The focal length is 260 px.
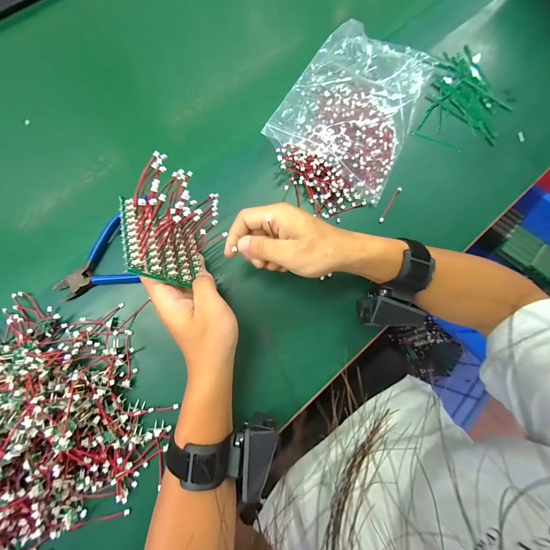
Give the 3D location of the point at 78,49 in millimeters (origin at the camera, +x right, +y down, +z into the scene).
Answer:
(-519, -597, 694)

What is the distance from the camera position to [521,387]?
0.255m

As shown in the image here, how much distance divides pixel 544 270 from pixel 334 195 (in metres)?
0.714

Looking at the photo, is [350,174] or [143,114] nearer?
[350,174]

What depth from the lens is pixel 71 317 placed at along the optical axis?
0.979 ft

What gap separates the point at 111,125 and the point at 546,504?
114.6 centimetres

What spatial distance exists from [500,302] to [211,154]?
100.4 centimetres

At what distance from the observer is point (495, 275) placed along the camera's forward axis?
0.288 meters

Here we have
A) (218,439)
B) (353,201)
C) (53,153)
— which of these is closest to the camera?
(218,439)

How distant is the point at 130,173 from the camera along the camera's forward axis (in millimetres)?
929

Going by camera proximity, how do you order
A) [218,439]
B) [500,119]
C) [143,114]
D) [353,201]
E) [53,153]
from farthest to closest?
1. [143,114]
2. [53,153]
3. [500,119]
4. [353,201]
5. [218,439]

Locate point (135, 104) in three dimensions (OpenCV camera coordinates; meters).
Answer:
(-0.446, -0.546, 0.839)

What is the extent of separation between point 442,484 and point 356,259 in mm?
252

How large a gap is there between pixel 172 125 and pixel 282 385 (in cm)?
96.9

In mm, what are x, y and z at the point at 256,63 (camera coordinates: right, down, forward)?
(-63, -736, 911)

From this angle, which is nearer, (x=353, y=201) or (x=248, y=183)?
(x=353, y=201)

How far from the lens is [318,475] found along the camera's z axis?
0.403m

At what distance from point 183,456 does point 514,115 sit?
596 mm

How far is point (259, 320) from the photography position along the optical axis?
317 mm

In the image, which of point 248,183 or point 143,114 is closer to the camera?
point 143,114

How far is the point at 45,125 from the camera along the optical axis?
704mm

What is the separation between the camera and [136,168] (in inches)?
36.77

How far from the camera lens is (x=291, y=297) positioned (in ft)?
1.069
